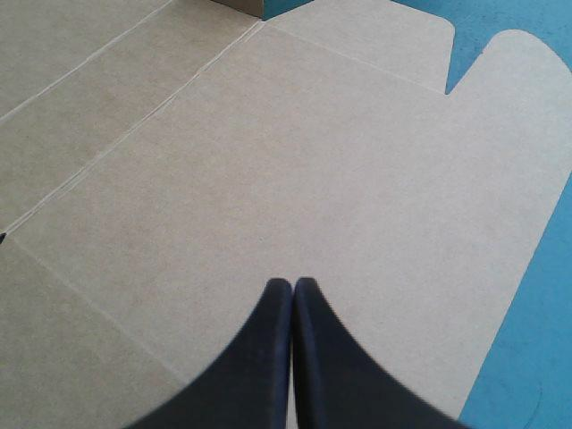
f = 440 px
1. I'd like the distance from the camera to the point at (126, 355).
Somewhere near 241mm.
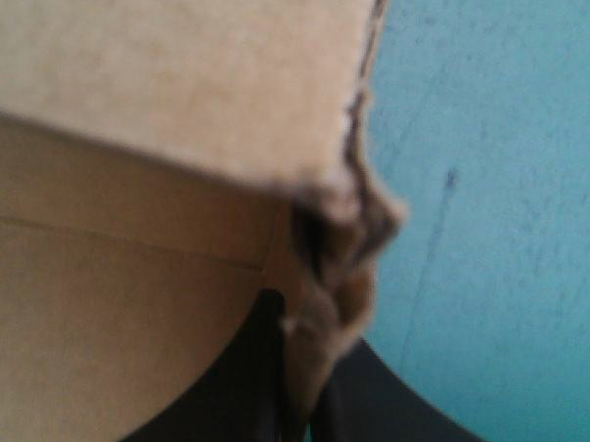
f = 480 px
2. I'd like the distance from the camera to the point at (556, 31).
Somewhere near 232mm.
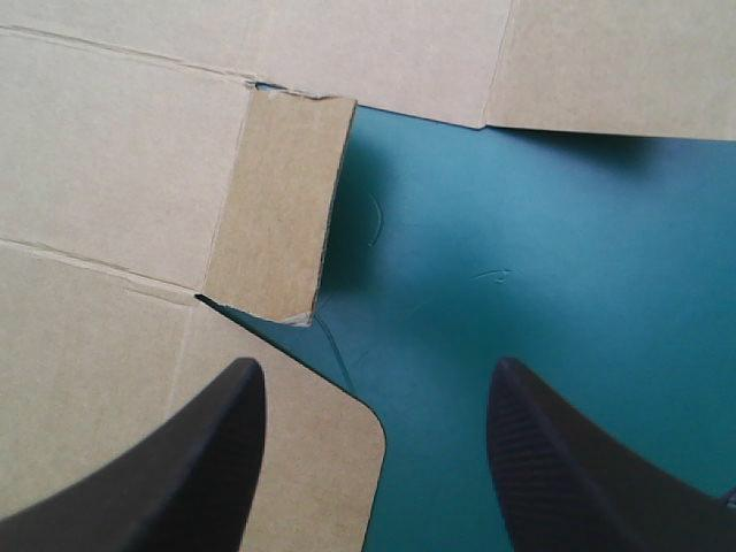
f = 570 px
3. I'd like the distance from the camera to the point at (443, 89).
Somewhere near 242mm.
